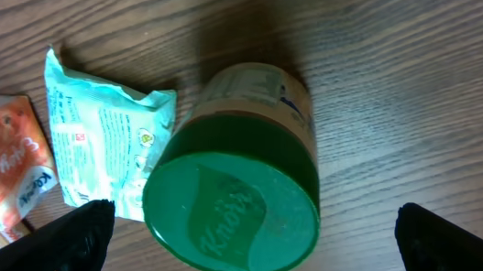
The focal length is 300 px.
- Left or right: where is the small orange plastic packet at pixel column 11, row 172 relative to the jaws?
- Left for the small orange plastic packet at pixel column 11, row 172.
- How far forward along the gripper's pointing direction does the small orange plastic packet at pixel column 11, row 172 sit relative to the gripper's fingertips?
- Still 8.0cm.
